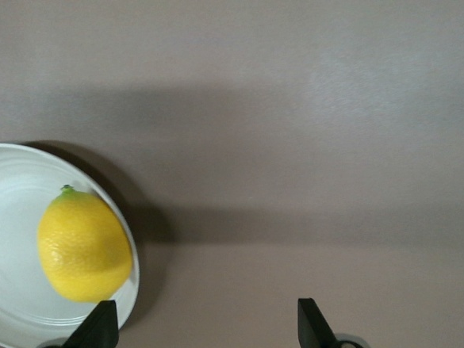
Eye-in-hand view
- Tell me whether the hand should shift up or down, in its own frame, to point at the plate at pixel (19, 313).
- For pointing at the plate at pixel (19, 313), the required vertical shift in the gripper's own frame is down.
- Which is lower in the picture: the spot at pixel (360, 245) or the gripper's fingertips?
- In the picture, the gripper's fingertips appear lower than the spot at pixel (360, 245).
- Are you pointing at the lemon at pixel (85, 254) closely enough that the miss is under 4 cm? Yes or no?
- No
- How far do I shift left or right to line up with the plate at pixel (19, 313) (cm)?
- For the fingers to line up with the plate at pixel (19, 313), the hand should shift 19.8 cm left.
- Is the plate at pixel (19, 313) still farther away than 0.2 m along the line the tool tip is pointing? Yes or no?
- No
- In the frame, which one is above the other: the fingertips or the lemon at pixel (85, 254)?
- In the frame, the lemon at pixel (85, 254) is above the fingertips.
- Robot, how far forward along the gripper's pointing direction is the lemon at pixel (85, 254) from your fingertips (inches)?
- The approach-axis offset between the TCP and the lemon at pixel (85, 254) is 2.6 in.
